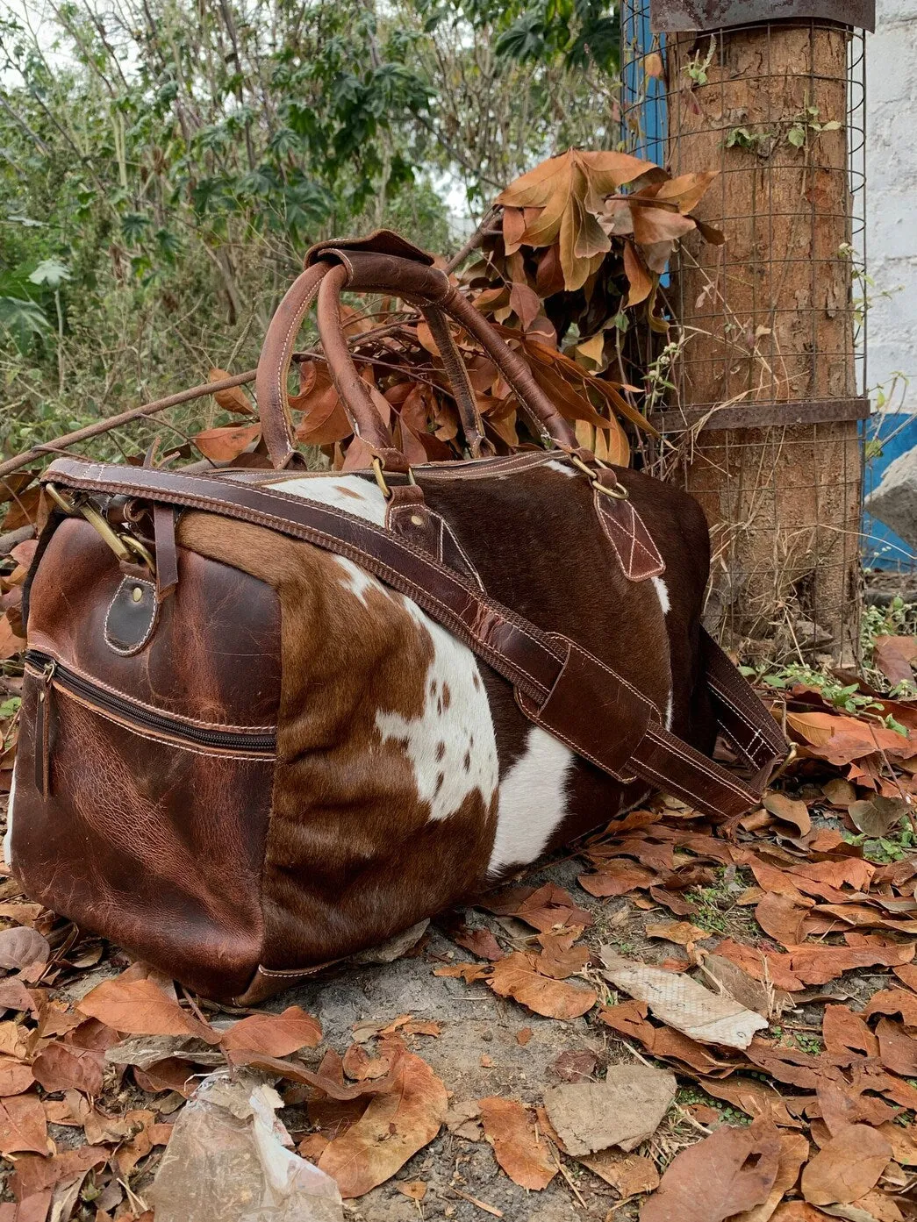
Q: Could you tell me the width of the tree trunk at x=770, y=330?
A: 6.8 inches
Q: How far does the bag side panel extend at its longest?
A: 10.7 inches
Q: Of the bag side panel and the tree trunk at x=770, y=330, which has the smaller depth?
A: the bag side panel
